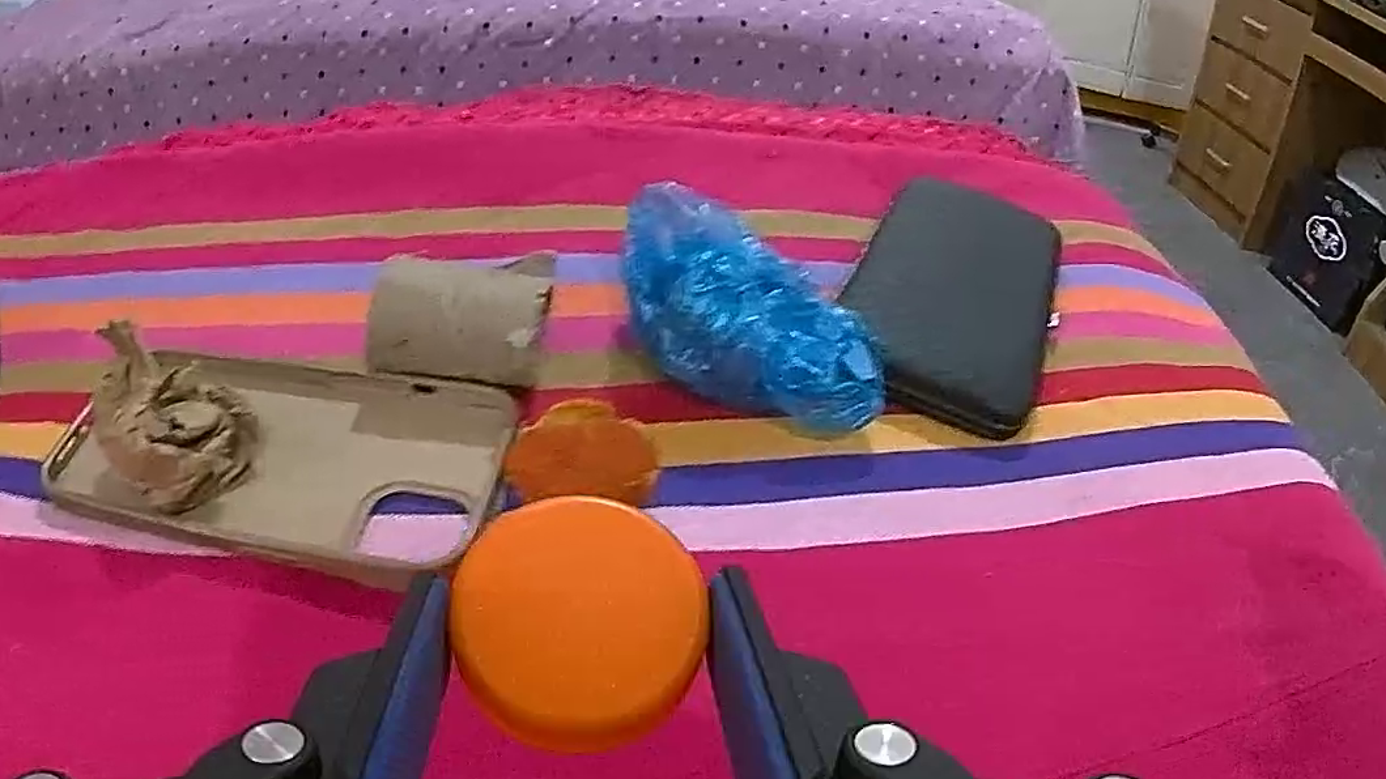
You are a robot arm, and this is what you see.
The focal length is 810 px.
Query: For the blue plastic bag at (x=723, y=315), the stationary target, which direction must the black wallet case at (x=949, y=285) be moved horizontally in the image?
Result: Left
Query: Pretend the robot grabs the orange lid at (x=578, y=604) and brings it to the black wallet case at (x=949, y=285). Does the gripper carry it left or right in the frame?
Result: Right
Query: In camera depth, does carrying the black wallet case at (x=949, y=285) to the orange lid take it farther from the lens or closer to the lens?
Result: Closer
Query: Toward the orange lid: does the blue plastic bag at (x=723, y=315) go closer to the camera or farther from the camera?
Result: Closer
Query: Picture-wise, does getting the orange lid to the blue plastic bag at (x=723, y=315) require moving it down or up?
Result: Up
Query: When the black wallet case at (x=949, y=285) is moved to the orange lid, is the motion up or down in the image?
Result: Down
